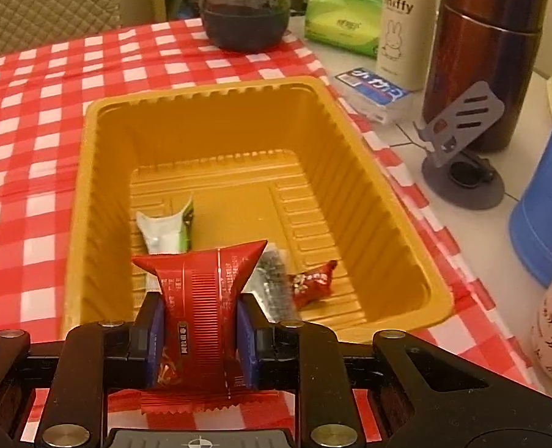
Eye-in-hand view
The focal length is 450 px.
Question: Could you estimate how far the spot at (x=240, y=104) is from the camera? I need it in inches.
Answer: about 15.9 in

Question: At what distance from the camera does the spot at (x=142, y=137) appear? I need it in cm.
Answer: about 39.5 cm

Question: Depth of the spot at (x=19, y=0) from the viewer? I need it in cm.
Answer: about 98.8 cm

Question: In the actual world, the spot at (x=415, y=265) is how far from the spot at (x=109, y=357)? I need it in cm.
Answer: about 21.4 cm

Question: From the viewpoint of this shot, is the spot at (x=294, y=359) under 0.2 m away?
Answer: yes

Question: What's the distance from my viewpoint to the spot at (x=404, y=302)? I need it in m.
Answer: about 0.273 m

